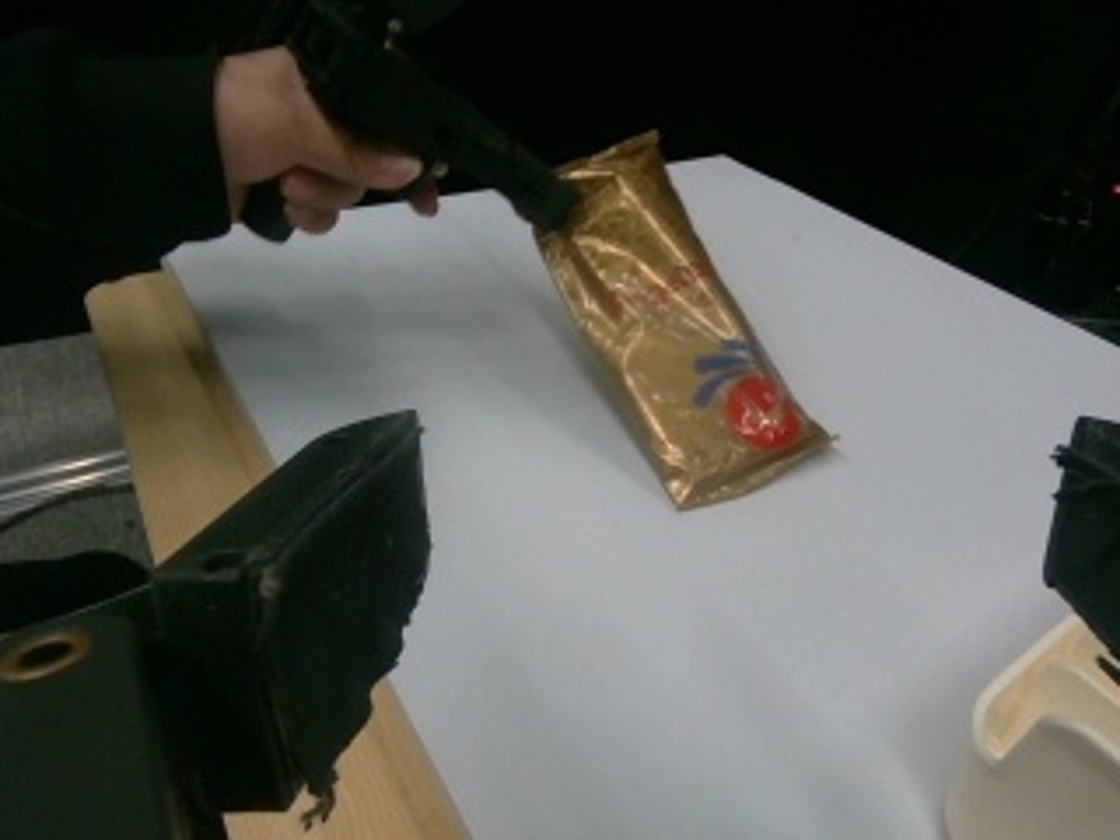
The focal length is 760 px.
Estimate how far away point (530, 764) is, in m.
0.239
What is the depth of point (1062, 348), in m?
0.504
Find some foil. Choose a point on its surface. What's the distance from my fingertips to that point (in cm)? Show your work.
Where the fingertips would meet: pixel (720, 463), depth ~ 11.2 cm
Foil: pixel (726, 428), depth ~ 35.6 cm
Forward = object depth - fingertip depth = 35.6 - 11.2 = 24.4 cm
Right of the fingertips ~ 2.2 cm
Down from the fingertips ~ -0.2 cm
Total distance = sqrt(forward**2 + right**2 + down**2) = sqrt(24.4**2 + 2.2**2 + (-0.2)**2) = 24.5 cm
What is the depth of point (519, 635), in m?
0.278
